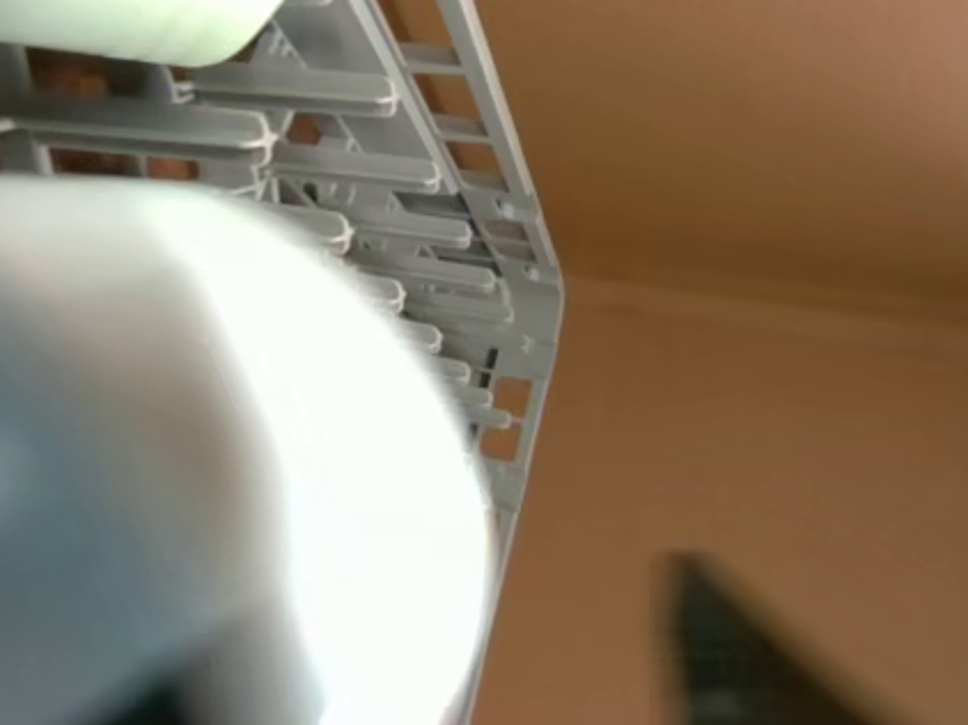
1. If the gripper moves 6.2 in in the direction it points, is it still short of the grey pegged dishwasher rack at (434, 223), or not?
Yes.
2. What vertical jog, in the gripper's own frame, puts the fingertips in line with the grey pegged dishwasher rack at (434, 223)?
Down: 6.3 cm.
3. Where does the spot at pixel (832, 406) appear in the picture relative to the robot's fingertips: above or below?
Above.
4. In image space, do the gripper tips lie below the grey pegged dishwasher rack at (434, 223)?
Yes.
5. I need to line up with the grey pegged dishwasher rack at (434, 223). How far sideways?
Left: 3.8 cm.
